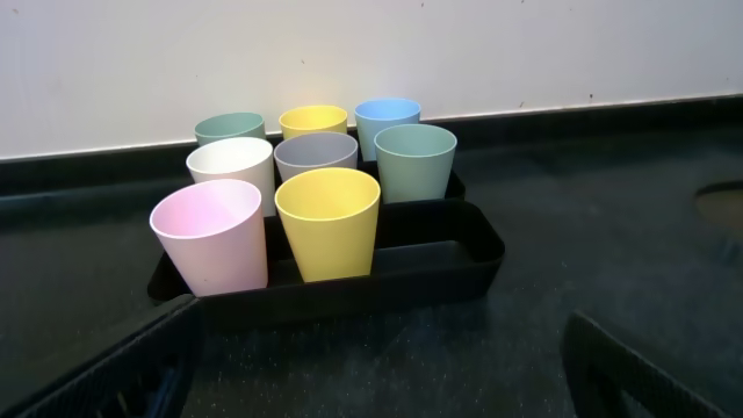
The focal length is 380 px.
(1) How wide does the yellow cup at pixel x=329, y=196 measure? (Unit: inches) Return JSON.
Solution: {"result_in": 2.5}
(2) I'd like to know which is nearer the camera: the tray at pixel x=439, y=249 or the pink cup at pixel x=207, y=218. Return JSON.
Solution: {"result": "pink cup"}
(3) How far away from the viewer does the white cup at pixel x=236, y=158 sit? (Unit: inches) Return JSON.
Solution: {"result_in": 14.0}
